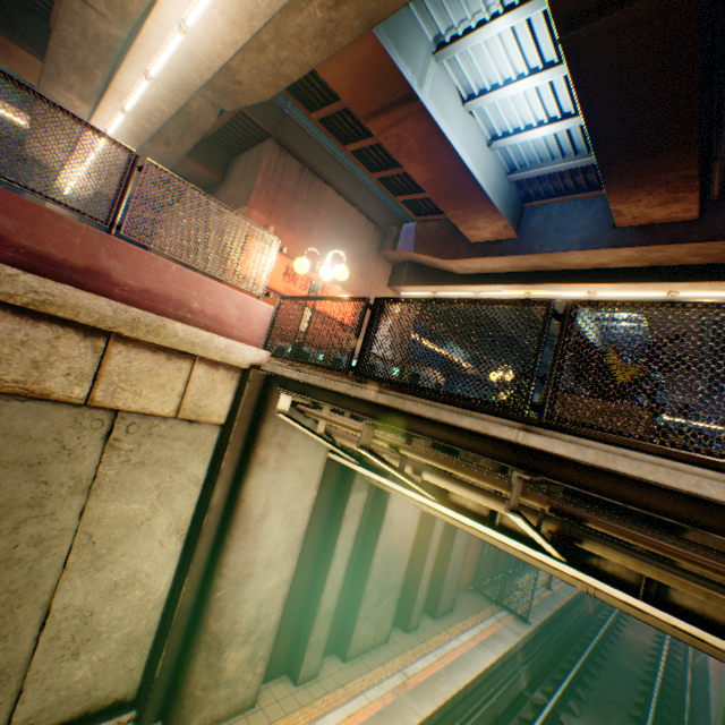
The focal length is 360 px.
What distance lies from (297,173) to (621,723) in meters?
22.3

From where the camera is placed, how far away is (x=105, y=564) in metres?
5.39

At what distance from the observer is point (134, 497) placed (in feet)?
18.1

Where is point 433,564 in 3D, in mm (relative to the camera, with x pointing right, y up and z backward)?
(2089, -5966, -10695)

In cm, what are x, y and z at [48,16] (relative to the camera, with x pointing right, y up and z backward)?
(-1066, 1174, -1230)

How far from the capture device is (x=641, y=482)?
2.80 meters

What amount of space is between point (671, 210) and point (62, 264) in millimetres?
14914

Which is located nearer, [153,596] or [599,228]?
[153,596]

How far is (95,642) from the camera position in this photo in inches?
213

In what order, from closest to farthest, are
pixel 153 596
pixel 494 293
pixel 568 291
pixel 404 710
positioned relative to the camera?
pixel 153 596 → pixel 404 710 → pixel 568 291 → pixel 494 293

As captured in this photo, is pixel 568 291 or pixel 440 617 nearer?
pixel 440 617

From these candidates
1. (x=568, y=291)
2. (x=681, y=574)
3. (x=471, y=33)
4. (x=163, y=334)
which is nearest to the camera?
(x=681, y=574)

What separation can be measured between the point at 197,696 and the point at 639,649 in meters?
19.1

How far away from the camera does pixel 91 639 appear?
17.6ft

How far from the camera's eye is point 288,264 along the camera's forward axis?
15.9 metres

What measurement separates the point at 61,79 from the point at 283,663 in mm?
17904

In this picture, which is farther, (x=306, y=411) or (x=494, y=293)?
(x=494, y=293)

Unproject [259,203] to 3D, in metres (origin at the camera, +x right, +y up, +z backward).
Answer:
(-4.19, 6.51, -14.83)

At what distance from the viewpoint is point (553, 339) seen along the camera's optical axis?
1270 inches

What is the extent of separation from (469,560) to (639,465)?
13.2 m

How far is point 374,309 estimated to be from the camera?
5141mm

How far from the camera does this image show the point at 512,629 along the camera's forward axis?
12.0 meters

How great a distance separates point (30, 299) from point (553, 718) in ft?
50.5
